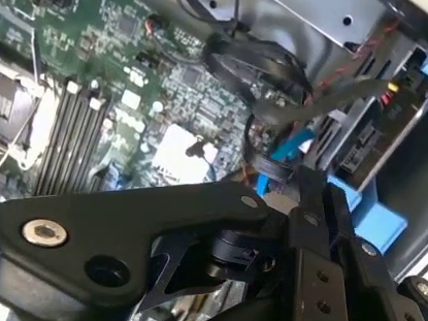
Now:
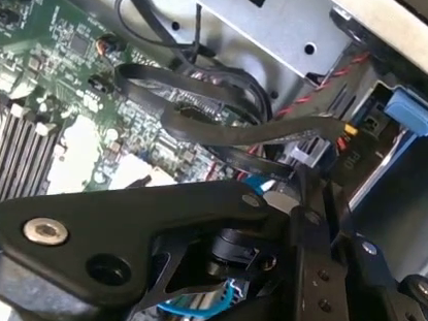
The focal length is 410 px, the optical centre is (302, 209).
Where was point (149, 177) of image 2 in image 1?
[191, 144]
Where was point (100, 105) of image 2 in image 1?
[145, 80]
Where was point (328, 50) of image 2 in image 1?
[363, 21]
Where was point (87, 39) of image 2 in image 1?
[133, 19]
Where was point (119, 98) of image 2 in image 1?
[162, 73]
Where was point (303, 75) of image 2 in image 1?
[341, 45]
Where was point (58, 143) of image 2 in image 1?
[107, 117]
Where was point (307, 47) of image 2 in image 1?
[345, 20]
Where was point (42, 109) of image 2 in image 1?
[94, 86]
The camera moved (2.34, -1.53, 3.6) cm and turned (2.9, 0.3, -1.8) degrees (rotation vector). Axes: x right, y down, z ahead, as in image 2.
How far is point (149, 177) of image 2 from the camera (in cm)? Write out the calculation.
Same point in image 1: (191, 144)
Lens distortion: small
Corrected for the turn = (191, 144) rotated by (-2.9, -0.3, 1.8) degrees = (191, 162)
Shift in x = 191 - 149 = 42 px
Pixels from centre = 191 - 302 = -111 px
Depth = (focal length * move right - pixels from centre * move ahead) / shift = (410 * 2.34 - (-111) * 3.6) / 42 = (959.4 - (-399.6)) / 42 = 1359 / 42 = 32.4 cm
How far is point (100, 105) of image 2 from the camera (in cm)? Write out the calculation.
Same point in image 1: (145, 80)
Lens distortion: small
Corrected for the turn = (145, 80) rotated by (-2.9, -0.3, 1.8) degrees = (149, 97)
Shift in x = 149 - 100 = 49 px
Pixels from centre = 149 - 302 = -153 px
Depth = (focal length * move right - pixels from centre * move ahead) / shift = (410 * 2.34 - (-153) * 3.6) / 49 = (959.4 - (-550.8)) / 49 = 1510.2 / 49 = 30.8 cm
